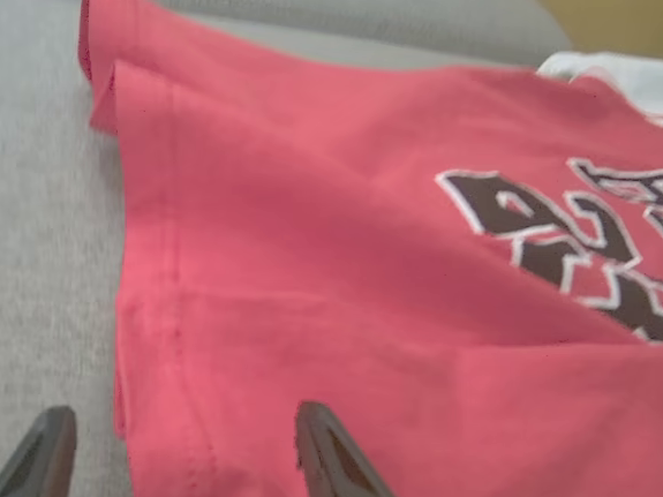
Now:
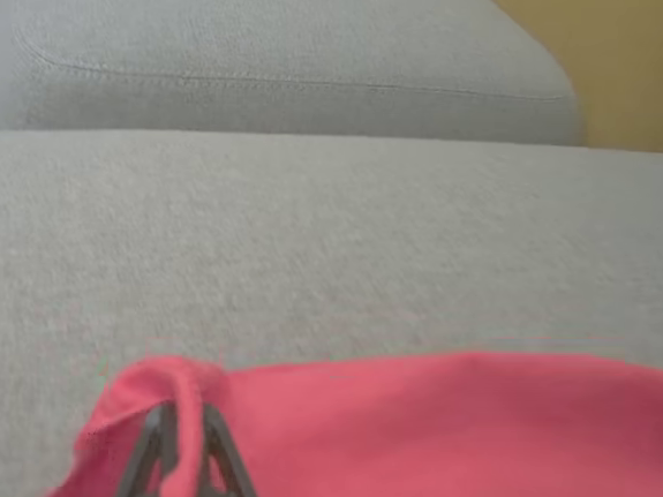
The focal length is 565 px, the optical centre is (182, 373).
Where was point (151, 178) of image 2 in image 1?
hidden
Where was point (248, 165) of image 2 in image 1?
[254, 27]
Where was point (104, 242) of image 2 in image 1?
hidden
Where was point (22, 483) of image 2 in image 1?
[46, 146]
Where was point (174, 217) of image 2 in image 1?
hidden
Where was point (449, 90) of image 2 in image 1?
[455, 33]
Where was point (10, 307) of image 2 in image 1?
[50, 67]
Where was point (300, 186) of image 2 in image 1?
[295, 43]
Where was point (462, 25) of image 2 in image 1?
out of view
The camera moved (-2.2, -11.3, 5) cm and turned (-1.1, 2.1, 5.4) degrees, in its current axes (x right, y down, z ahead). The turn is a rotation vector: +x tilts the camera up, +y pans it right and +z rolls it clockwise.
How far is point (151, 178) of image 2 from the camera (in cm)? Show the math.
In image 1: hidden, so can't triangulate
Depth by eye ≈ 26.4 cm
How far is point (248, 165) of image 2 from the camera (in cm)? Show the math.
In image 1: (254, 27)
Lens distortion: small
Corrected for the turn = (254, 27) rotated by (1.1, -2.1, -5.4) degrees = (200, 9)
Parallax in y = 9 − 165 = -156 px
Pixels from centre = 9 − 373 = -364 px
Depth = (focal length × move down − pixels from centre × move ahead) ÷ parallax = (565 × (-11.3) − (-364) × 5) ÷ (-156) = (-6384.5 − (-1820)) ÷ (-156) = -4564.5 ÷ (-156) = 29.3 cm
